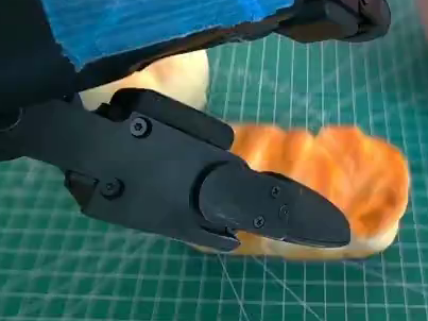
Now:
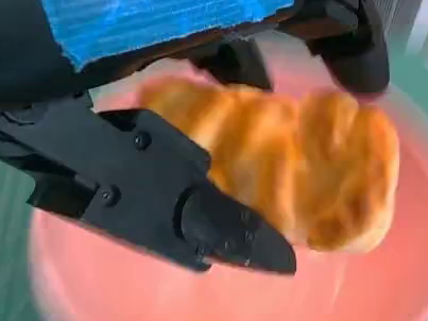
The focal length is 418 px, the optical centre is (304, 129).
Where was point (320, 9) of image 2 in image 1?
on the gripper
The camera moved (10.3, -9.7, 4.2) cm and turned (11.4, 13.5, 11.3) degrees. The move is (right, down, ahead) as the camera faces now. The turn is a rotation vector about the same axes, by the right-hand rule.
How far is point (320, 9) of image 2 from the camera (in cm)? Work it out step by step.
In image 1: it moves with the camera, so can't triangulate
Estimated depth ≈ 11.3 cm
